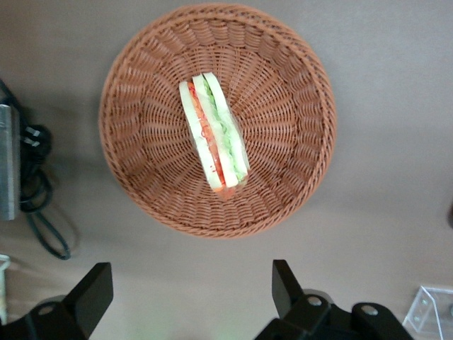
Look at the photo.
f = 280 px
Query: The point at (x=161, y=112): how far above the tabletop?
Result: Around 18 mm
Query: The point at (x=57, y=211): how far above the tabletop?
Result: Around 0 mm
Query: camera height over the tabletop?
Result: Around 390 mm
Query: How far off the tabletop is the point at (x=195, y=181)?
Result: Around 15 mm
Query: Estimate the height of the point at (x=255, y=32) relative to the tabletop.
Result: Around 45 mm
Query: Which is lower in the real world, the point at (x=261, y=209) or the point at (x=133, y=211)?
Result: The point at (x=133, y=211)
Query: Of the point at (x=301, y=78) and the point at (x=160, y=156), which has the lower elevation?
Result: The point at (x=160, y=156)
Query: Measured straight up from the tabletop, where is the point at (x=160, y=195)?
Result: Around 33 mm
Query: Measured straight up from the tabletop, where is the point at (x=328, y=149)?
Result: Around 58 mm
